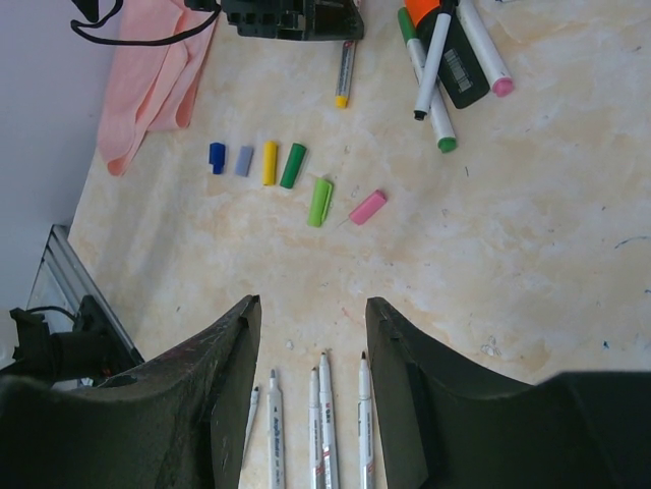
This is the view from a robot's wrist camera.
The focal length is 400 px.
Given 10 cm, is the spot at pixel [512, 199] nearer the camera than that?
no
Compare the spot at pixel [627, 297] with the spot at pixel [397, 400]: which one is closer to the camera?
the spot at pixel [397, 400]
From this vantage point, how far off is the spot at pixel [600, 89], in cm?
23.0 cm
